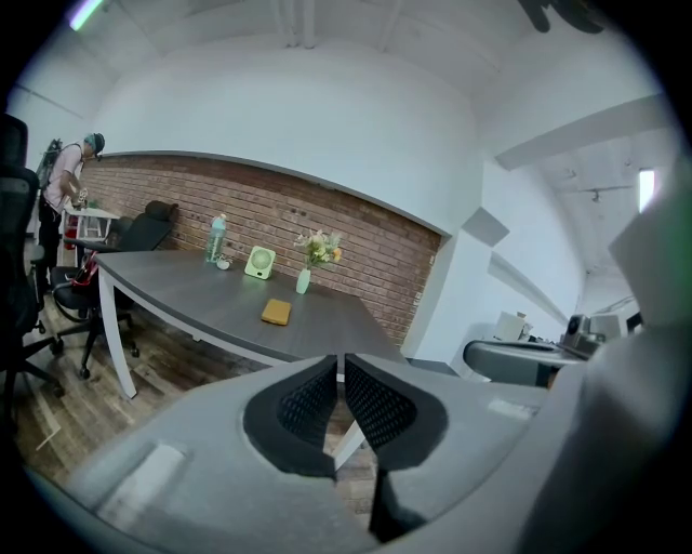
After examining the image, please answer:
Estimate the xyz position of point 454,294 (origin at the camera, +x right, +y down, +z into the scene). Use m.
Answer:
(0.821, 0.147, 1.078)

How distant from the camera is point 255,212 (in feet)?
3.377

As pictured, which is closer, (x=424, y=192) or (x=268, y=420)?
(x=268, y=420)

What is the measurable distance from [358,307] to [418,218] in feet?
2.425

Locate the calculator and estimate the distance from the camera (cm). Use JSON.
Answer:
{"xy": [275, 313], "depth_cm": 47.8}

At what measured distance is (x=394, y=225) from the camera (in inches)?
45.65

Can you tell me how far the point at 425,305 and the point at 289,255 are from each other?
3.552ft

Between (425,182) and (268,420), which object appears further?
(425,182)

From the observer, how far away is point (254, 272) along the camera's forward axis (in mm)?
818

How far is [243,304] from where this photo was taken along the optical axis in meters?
0.482

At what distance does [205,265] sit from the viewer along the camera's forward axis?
2.250ft

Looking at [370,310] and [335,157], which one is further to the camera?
[370,310]

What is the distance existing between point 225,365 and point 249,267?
2.653 ft

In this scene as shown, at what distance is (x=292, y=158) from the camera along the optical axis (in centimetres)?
88.5

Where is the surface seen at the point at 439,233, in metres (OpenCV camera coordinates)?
(0.733, -0.324, 1.135)

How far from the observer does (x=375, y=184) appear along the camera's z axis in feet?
3.185

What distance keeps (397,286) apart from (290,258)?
82.0 cm

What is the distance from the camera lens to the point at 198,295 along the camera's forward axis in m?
0.405
